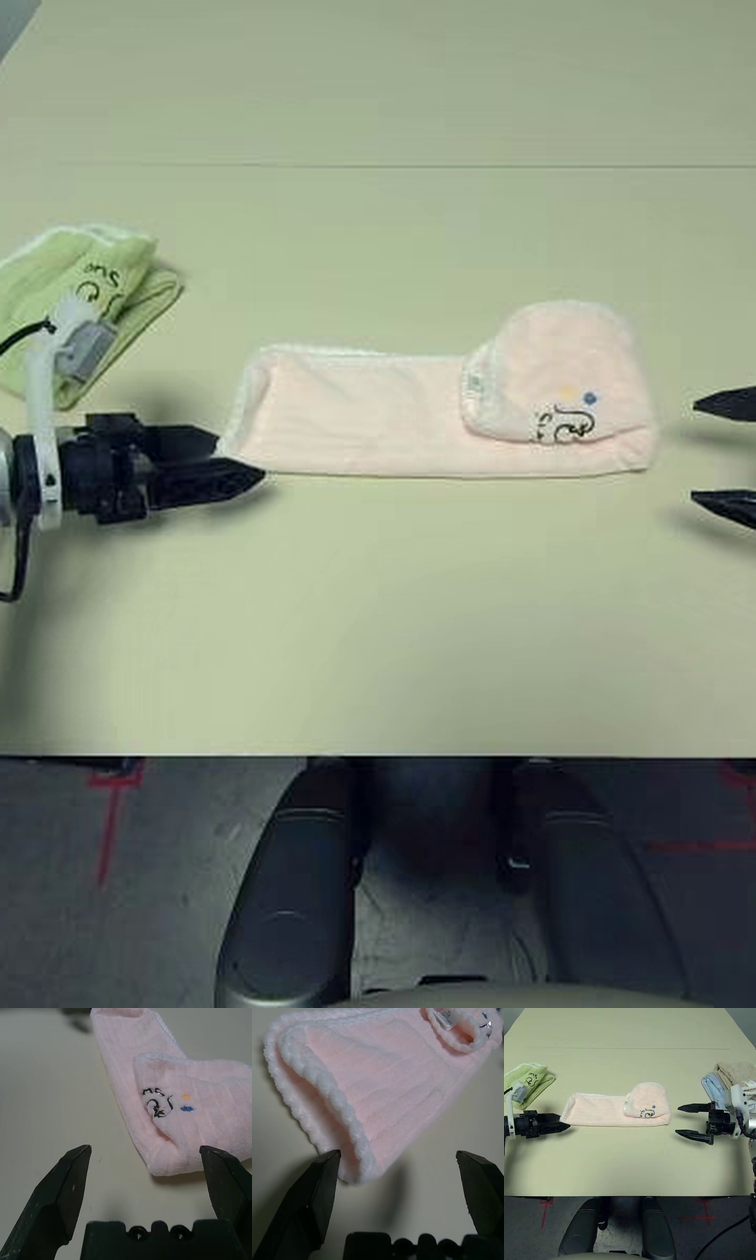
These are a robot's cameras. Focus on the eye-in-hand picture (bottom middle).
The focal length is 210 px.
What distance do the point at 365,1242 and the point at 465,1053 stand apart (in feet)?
0.666

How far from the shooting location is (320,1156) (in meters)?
0.106

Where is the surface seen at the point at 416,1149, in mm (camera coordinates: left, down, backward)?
(-32, 13, -173)

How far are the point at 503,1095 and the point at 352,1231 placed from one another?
0.305 metres

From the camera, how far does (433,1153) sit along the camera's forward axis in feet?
0.597

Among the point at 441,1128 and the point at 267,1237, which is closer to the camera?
the point at 267,1237

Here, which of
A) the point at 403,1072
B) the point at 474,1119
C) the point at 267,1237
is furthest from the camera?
the point at 474,1119

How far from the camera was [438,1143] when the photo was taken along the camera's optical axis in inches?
7.53

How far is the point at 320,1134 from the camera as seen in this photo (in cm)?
11.8

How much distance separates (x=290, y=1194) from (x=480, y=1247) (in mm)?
66

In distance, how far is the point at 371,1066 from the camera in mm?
135

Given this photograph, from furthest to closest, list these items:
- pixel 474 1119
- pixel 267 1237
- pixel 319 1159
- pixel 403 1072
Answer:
pixel 474 1119
pixel 403 1072
pixel 319 1159
pixel 267 1237

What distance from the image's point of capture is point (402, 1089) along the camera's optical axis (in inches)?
5.76

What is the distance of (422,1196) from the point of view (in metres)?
0.157

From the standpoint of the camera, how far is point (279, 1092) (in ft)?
0.424

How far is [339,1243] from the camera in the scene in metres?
0.114

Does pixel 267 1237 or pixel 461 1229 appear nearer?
pixel 267 1237

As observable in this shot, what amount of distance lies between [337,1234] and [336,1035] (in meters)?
0.114

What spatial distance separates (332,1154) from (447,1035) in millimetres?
150

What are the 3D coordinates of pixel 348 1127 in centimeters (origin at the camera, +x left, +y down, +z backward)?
(1.4, -0.3, -10.0)

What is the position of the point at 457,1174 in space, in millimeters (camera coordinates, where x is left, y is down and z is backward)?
(-72, 37, -187)

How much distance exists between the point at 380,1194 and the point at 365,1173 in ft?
0.103

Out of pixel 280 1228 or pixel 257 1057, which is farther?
pixel 257 1057
